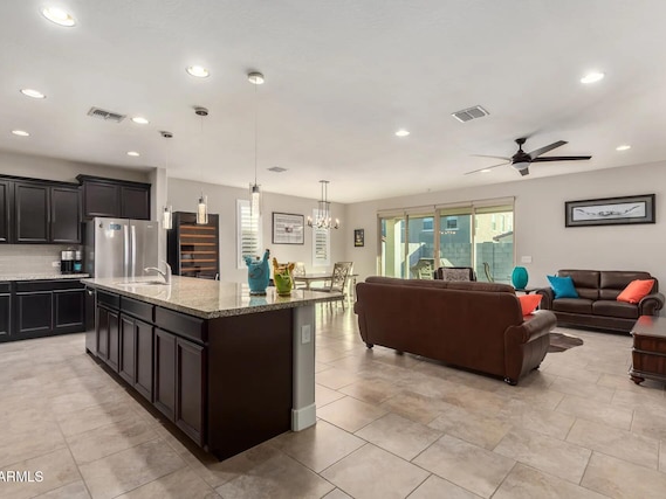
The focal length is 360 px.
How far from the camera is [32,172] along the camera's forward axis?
5396 millimetres

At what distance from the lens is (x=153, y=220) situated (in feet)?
20.1

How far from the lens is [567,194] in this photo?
22.1 feet

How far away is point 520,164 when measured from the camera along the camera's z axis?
4.59 metres

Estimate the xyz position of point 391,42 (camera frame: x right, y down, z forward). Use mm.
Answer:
(402, -1422, 2496)

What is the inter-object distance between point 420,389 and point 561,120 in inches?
127

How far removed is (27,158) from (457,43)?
607cm

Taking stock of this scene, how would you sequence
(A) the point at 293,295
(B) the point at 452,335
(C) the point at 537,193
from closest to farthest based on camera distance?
(A) the point at 293,295 < (B) the point at 452,335 < (C) the point at 537,193

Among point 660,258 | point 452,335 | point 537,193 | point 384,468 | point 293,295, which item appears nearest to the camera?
point 384,468

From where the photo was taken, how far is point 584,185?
654cm

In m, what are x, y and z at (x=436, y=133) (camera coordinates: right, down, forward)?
(1.25, -1.40, 4.40)

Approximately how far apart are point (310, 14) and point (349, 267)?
241 inches

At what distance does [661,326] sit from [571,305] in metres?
2.28

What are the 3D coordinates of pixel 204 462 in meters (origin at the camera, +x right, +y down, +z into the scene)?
(-0.76, 1.26, 2.16)

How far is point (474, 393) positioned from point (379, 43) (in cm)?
294

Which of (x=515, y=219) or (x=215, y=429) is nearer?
(x=215, y=429)

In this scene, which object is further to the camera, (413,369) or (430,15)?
(413,369)

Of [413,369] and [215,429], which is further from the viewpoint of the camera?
[413,369]

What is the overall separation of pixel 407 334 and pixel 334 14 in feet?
10.6

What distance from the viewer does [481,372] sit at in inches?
146

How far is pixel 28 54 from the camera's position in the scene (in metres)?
2.65

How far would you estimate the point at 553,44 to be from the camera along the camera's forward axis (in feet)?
8.26

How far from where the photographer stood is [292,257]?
29.7 feet
